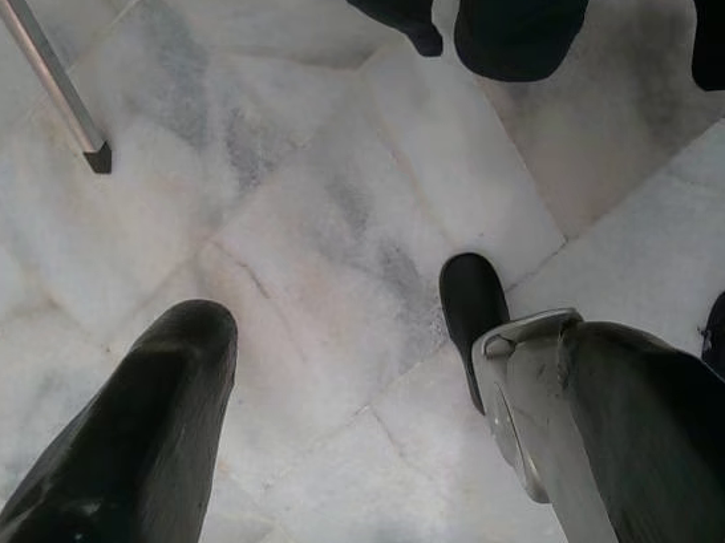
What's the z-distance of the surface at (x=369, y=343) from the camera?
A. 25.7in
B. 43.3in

A. 25.7in

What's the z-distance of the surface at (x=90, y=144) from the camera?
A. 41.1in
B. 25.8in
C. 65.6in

B. 25.8in

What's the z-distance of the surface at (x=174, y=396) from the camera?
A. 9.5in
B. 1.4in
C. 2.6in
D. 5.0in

C. 2.6in

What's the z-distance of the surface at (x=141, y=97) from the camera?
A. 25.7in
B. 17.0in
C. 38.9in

A. 25.7in

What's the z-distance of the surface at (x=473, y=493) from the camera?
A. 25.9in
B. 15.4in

A. 25.9in

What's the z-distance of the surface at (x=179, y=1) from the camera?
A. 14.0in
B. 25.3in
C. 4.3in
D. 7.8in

B. 25.3in

